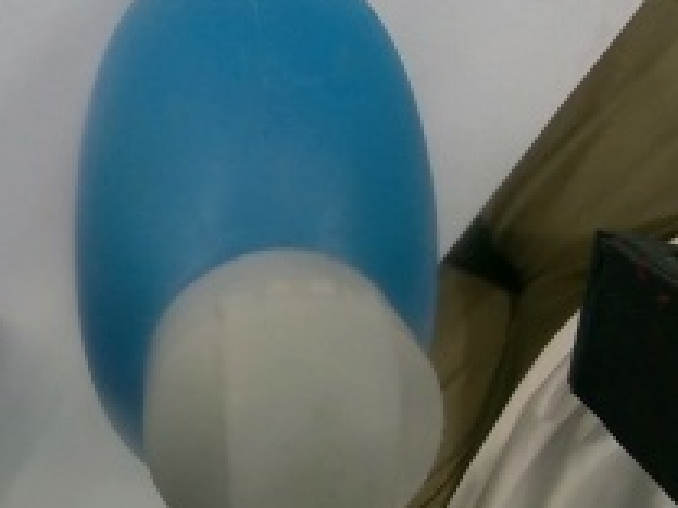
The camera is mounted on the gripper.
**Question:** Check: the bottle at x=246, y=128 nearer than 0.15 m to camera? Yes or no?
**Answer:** yes

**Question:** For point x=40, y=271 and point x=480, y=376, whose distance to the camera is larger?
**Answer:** point x=480, y=376

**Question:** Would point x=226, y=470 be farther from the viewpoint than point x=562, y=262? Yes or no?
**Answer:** no

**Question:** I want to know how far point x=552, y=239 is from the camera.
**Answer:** 0.45 m

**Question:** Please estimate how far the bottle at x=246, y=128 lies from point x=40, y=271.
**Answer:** 0.19 m

